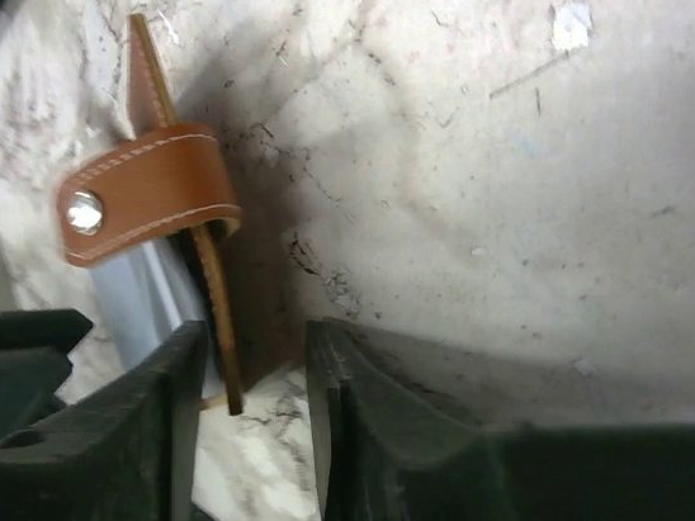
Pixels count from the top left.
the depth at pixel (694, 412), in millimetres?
93mm from the camera.

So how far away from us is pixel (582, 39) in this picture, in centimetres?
Pixel (582, 39) sits about 9.2cm away.

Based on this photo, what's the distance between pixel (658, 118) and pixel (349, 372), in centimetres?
Just about 6.5cm.

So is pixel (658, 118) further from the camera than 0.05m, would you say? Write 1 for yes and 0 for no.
1

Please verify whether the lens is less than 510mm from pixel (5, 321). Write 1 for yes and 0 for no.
1

